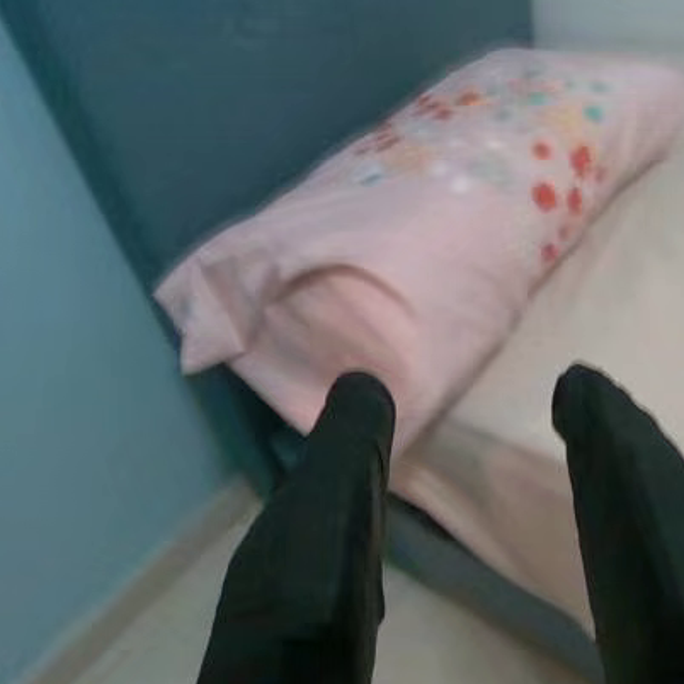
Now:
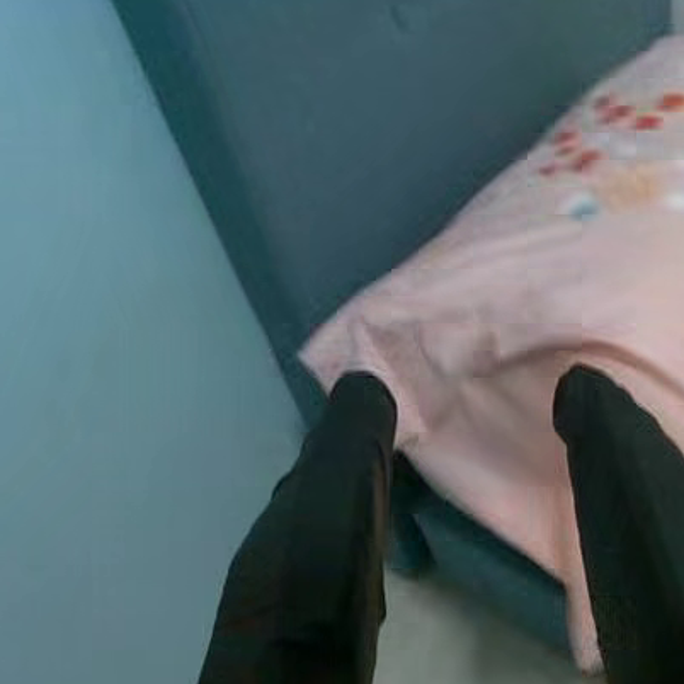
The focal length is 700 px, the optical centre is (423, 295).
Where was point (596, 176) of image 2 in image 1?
[390, 154]
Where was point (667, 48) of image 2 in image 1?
[490, 57]
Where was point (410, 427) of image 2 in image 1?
[231, 344]
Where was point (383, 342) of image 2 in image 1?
[212, 278]
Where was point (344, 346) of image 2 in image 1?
[187, 284]
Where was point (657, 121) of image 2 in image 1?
[450, 113]
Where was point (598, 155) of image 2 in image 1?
[399, 139]
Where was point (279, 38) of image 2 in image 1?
[131, 41]
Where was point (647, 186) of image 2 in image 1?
[421, 159]
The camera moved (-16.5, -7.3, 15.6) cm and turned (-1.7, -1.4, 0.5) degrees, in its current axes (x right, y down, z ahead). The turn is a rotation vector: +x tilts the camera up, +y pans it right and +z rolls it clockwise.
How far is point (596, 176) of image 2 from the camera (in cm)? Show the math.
In image 1: (390, 154)
Lens distortion: small
Without the rotation = (390, 154) rotated by (1.7, 1.4, -0.5) degrees = (406, 133)
Shift in x = 406 - 596 = -190 px
Pixels from centre = 406 - 423 = -17 px
Depth = (focal length × move right - pixels from centre × move ahead) / shift = (700 × (-16.5) - (-17) × 15.6) / (-190) = (-11550 - (-265.2)) / (-190) = -11284.8 / (-190) = 59.4 cm
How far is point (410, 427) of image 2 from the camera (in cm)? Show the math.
In image 1: (231, 344)
Lens distortion: small
Without the rotation = (231, 344) rotated by (1.7, 1.4, -0.5) degrees = (250, 325)
Shift in x = 250 - 410 = -160 px
Pixels from centre = 250 - 423 = -173 px
Depth = (focal length × move right - pixels from centre × move ahead) / shift = (700 × (-16.5) - (-173) × 15.6) / (-160) = (-11550 - (-2698.8)) / (-160) = -8851.2 / (-160) = 55.3 cm
